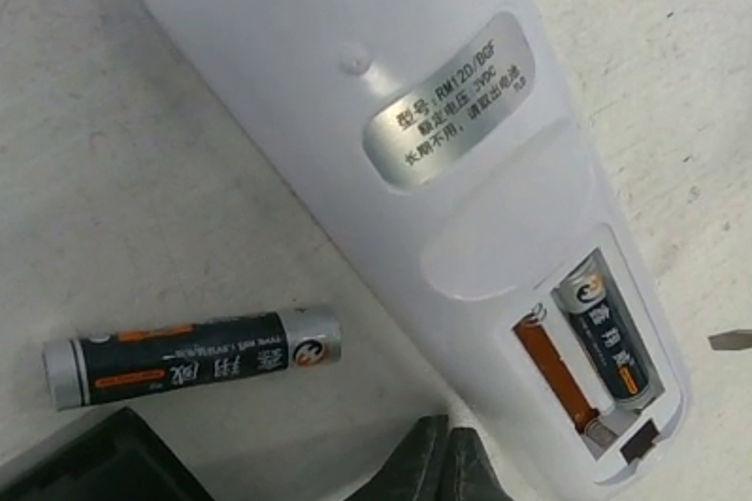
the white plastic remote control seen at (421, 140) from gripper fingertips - 7 cm.
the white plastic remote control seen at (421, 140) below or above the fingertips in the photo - Above.
